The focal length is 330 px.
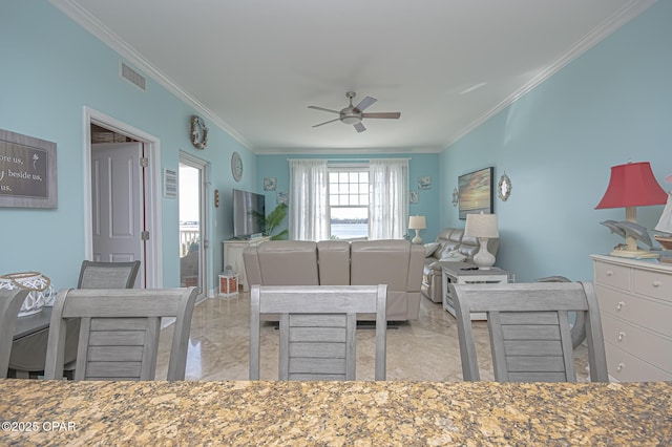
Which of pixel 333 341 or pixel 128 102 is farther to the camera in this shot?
pixel 128 102

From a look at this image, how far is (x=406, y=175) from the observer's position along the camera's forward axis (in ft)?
23.4

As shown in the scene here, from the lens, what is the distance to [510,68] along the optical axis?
10.9 ft

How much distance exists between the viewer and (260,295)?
96 cm

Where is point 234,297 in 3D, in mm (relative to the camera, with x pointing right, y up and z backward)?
(-1474, -1077, -4762)

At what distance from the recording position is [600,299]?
2123 millimetres

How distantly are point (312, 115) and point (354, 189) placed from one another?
2818mm

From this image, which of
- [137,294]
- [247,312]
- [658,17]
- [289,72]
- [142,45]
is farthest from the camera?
[247,312]

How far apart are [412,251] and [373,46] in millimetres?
1869

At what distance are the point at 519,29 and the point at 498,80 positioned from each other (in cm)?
102

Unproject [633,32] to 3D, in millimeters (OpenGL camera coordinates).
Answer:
(2164, 1393, -2379)

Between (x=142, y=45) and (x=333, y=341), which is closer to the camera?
(x=333, y=341)

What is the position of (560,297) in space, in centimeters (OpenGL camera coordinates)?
(65, -21, -95)

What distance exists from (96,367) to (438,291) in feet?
12.8

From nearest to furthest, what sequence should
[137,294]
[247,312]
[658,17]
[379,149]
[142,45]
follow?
[137,294]
[658,17]
[142,45]
[247,312]
[379,149]

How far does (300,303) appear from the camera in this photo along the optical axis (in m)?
0.95

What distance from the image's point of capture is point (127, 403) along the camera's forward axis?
606mm

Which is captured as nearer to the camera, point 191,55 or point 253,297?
point 253,297

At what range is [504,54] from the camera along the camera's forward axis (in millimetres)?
3035

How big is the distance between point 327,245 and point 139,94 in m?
2.26

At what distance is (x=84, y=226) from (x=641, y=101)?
4.13 metres

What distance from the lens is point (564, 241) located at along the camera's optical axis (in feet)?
10.4

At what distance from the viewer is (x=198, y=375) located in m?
2.40
